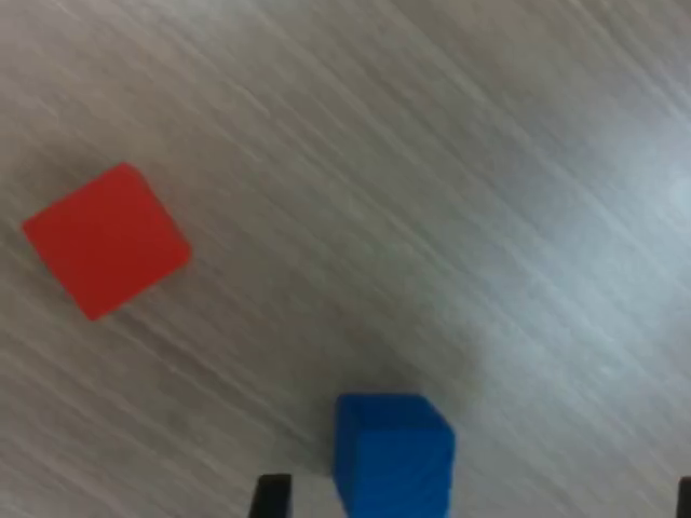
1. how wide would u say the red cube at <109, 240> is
2.6 centimetres.
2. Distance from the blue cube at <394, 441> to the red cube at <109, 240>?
8.1 centimetres.
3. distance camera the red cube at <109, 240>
14.1 centimetres.
